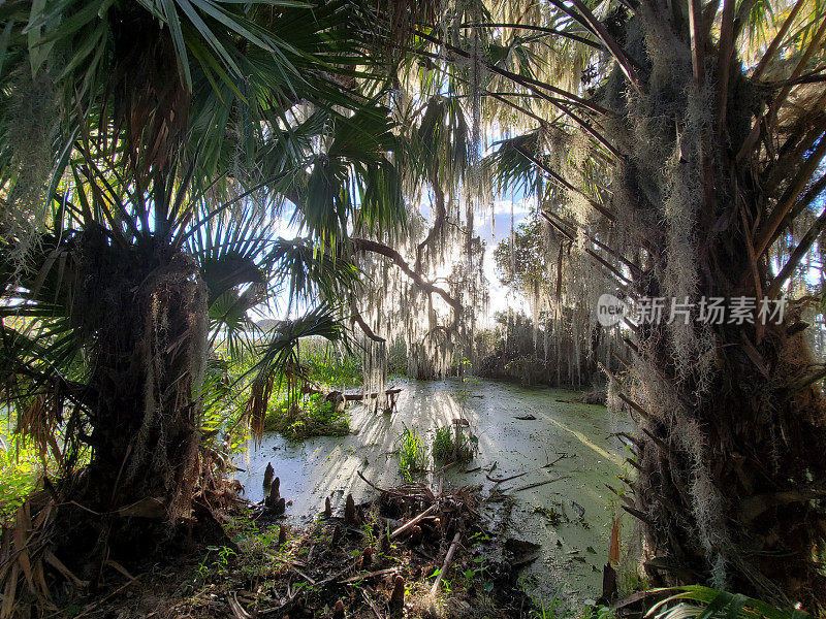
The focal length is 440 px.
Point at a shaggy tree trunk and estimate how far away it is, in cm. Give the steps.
Pixel: (135, 397)
Edges: (126, 558), (148, 249)
Span in the image = sqrt((148 - 126)**2 + (558 - 249)**2) = 310 px
Real span ~ 167.7 cm
Distance from the camera = focal length * real span / span in the image = 440 * 167.7 / 310 = 238.0 cm
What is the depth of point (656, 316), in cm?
190.1
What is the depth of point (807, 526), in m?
1.663
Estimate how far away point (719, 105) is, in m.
1.742
